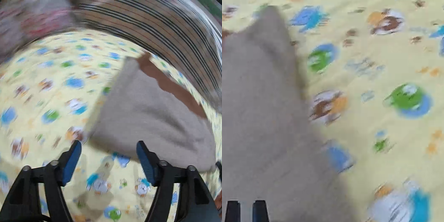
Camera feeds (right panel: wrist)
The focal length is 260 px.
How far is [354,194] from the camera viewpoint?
0.14 metres

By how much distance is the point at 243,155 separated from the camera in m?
0.15

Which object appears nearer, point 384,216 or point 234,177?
point 384,216

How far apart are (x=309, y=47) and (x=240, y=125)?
100mm

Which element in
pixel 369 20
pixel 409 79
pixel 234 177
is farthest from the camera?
pixel 369 20

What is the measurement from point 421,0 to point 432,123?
4.76 inches

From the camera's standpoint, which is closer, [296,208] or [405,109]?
[296,208]

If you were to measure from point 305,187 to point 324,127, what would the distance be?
58 millimetres

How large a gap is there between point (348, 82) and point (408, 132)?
2.50 inches

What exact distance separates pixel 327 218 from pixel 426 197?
52 millimetres

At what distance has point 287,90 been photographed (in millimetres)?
167

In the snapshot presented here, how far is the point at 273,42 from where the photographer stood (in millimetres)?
211

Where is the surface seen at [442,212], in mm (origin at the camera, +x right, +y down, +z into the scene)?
(58, 45, 113)

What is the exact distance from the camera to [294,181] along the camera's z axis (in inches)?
5.06

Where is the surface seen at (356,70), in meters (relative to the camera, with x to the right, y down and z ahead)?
(0.019, -0.031, 0.197)

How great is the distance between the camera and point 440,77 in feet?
0.54

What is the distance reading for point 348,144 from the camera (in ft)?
0.53

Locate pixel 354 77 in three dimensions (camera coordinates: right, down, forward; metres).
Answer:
(0.017, -0.024, 0.194)

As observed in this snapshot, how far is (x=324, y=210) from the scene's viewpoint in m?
0.12

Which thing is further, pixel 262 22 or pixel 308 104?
pixel 262 22

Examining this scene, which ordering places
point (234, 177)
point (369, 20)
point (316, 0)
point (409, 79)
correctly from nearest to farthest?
point (234, 177) → point (409, 79) → point (369, 20) → point (316, 0)

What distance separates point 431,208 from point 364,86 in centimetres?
9.8

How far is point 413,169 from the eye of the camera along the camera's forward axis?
135mm
